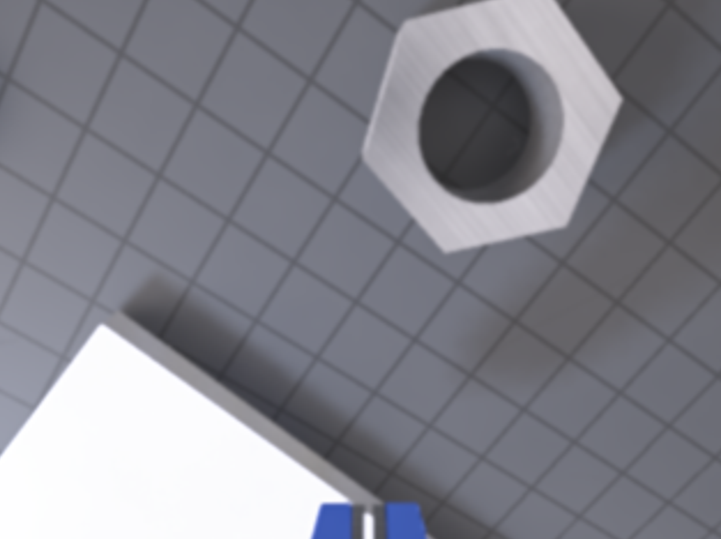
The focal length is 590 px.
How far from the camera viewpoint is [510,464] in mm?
121

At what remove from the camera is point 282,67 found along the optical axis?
10.2cm

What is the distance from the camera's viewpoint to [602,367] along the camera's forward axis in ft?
0.38

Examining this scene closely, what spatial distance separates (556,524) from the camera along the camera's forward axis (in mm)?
125

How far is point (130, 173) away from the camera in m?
0.11

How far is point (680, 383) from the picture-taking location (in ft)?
0.38

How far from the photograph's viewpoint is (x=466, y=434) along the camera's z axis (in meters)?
0.12

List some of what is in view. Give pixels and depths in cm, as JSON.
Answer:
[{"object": "nut", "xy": [556, 118], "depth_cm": 9.1}]
